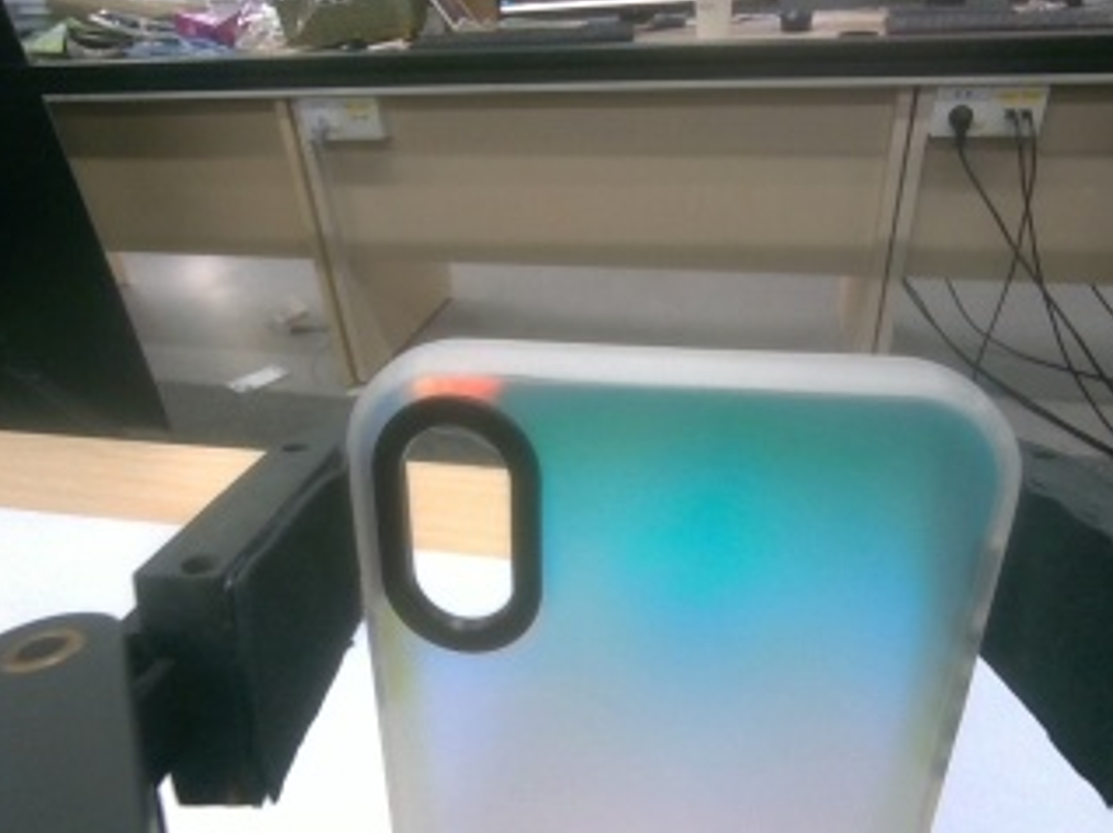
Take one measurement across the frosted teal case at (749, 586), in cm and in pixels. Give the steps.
Real span ≈ 6.8 cm
Edge pixels: (362, 586), (992, 586)
Apparent span = 992 − 362 = 630 px
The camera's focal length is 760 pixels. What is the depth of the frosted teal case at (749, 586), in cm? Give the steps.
Depth = focal length × real span ÷ apparent span = 760 × 6.8 ÷ 630 = 8.2 cm
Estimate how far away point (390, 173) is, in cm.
156.5
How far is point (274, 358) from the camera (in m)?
2.017
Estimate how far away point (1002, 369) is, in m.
1.762
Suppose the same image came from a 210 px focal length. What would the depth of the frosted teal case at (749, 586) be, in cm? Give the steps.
Depth = focal length × real span ÷ apparent span = 210 × 6.8 ÷ 630 = 2.3 cm
